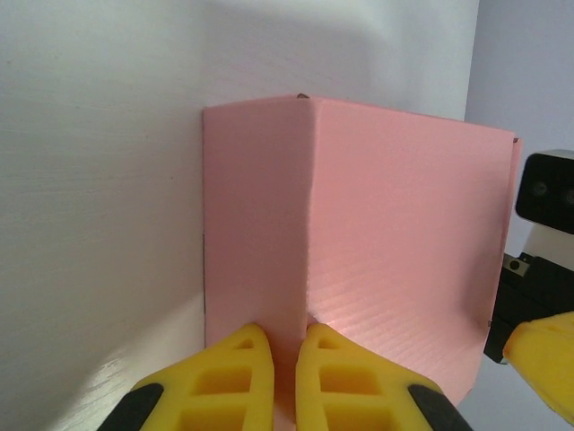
<question>Depth estimate for point <420, 160>, please. Give it in centimeters.</question>
<answer>11.8 centimeters or so.</answer>
<question>Give me the depth of point <352, 44>. Give it in centimeters.</question>
<answer>Roughly 19.2 centimeters from the viewpoint.</answer>
<question>Can you tell how far point <132, 187> is from the camera? Give it in centimeters.</question>
<answer>Roughly 8.8 centimeters.</answer>
<question>how far away is point <15, 63> from the camera in this shot
Give it in centimeters.</question>
<answer>Estimated at 6.4 centimeters.</answer>
<question>How far into the scene is point <124, 99>, counting from the camera? Give it in centimeters.</question>
<answer>It's 8.3 centimeters away.</answer>
